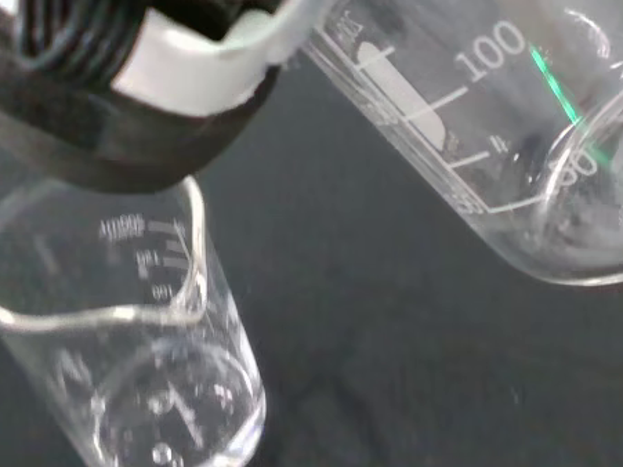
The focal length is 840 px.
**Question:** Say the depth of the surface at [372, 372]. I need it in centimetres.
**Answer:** 31.7

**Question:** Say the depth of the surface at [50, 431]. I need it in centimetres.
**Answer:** 32.4

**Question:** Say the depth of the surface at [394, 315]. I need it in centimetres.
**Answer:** 33.5

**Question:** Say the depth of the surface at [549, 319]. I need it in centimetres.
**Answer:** 32.1

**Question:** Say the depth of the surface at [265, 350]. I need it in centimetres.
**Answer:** 33.4

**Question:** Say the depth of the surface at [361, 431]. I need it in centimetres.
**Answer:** 30.0

